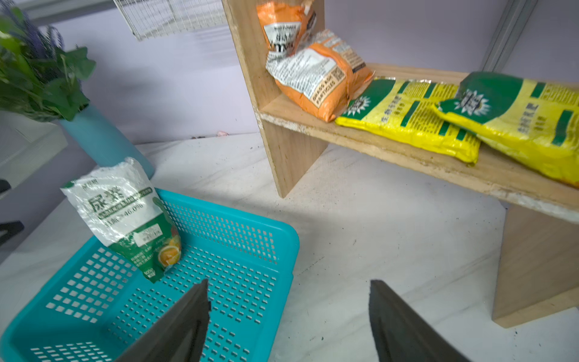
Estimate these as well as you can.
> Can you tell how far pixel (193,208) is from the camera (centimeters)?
36.9 cm.
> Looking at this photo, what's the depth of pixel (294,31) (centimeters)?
27.3 cm.
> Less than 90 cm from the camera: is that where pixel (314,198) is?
Yes.
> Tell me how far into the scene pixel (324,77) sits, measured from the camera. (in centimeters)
25.8 cm.
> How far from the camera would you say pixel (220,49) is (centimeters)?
51.0 cm.
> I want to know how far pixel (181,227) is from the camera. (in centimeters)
43.7 cm.
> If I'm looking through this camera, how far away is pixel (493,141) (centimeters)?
16.9 cm.
